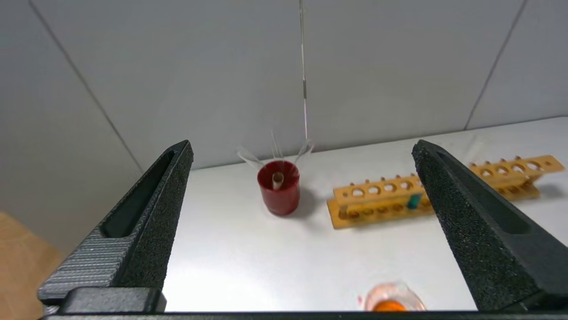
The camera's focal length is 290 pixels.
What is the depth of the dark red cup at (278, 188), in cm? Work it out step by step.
Actual size ≈ 11.1 cm
Edge pixels: (277, 160), (279, 215)
Apparent size = sqrt((279 - 277)^2 + (215 - 160)^2) = 55 px
Depth = focal length * actual size / apparent size = 290 * 11.1 / 55 = 58.5 cm
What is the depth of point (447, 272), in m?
0.479
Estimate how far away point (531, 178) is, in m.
0.517
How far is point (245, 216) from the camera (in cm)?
60.4
